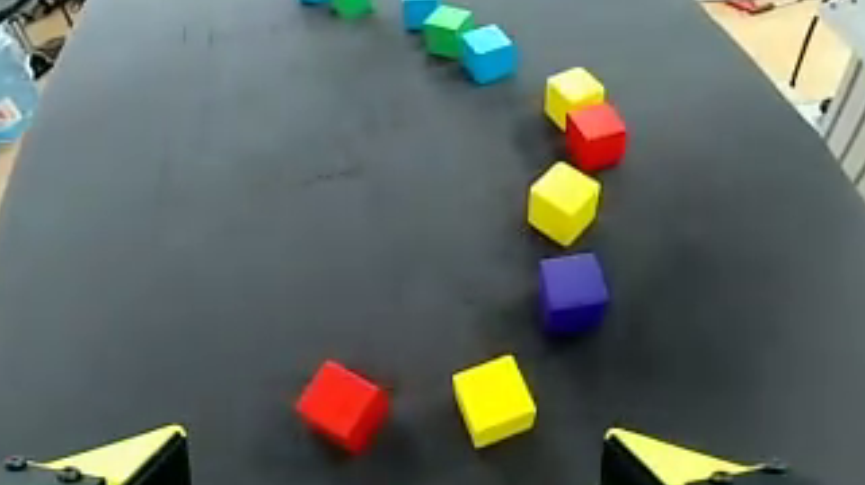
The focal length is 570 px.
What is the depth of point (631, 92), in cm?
39.5
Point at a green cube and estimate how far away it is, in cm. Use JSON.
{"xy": [448, 22], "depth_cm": 42.7}
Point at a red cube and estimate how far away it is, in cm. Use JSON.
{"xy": [340, 405], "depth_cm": 25.5}
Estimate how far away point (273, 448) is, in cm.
27.4
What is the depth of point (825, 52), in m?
1.50
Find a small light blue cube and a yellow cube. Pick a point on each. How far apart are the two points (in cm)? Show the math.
Small light blue cube: pixel (489, 55), depth ≈ 40.0 cm
Yellow cube: pixel (494, 400), depth ≈ 24.6 cm
Gap across the image ≈ 20.7 cm
Depth gap = 40.0 - 24.6 = 15.4 cm
Distance = √(gap across the image² + depth gap²) = √(20.7² + 15.4²) = 25.8 cm
